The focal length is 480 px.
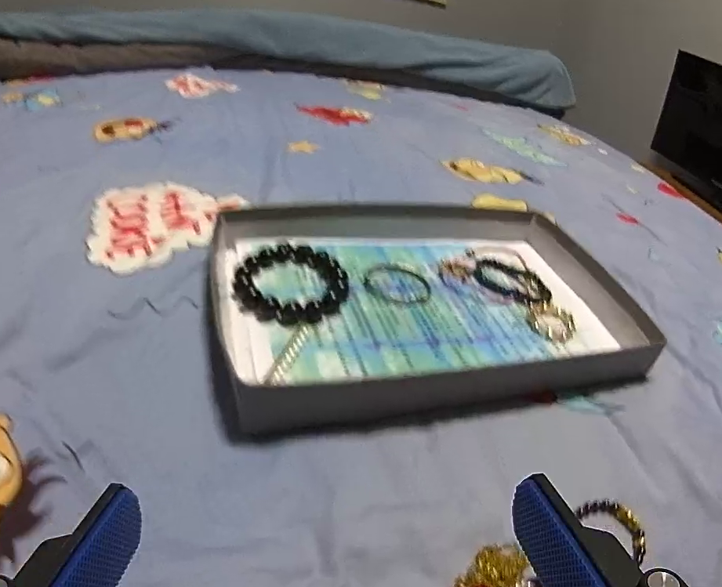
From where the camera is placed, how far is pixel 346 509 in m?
0.197

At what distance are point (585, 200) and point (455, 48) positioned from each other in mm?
763

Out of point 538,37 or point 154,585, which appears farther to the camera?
point 538,37

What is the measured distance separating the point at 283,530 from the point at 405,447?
0.078 meters

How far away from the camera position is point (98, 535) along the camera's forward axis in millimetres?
77

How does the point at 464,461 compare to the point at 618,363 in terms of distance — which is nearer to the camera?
the point at 464,461

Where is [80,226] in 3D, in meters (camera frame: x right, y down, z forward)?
(-0.233, -0.063, 0.355)

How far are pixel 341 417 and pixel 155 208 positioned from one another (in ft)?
0.887

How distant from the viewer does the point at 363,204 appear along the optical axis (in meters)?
0.389

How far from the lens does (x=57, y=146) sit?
0.508 m

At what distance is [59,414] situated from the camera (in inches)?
8.06

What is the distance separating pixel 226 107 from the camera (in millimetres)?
727

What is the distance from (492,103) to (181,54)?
0.801m

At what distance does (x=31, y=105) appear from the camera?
2.076 ft

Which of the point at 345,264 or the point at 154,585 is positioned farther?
the point at 345,264

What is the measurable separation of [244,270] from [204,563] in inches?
8.16

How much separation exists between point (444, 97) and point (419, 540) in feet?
3.694

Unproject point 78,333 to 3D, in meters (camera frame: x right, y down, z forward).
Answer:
(-0.170, 0.020, 0.255)

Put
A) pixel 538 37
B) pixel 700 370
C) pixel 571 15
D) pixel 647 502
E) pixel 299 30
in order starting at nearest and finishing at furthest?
1. pixel 647 502
2. pixel 700 370
3. pixel 299 30
4. pixel 571 15
5. pixel 538 37

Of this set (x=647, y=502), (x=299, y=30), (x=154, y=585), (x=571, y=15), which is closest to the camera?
(x=154, y=585)

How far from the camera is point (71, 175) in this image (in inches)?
17.28

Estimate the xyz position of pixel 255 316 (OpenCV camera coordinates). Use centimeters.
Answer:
(-6.7, 1.4, 30.1)

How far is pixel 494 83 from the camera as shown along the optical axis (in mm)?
1194
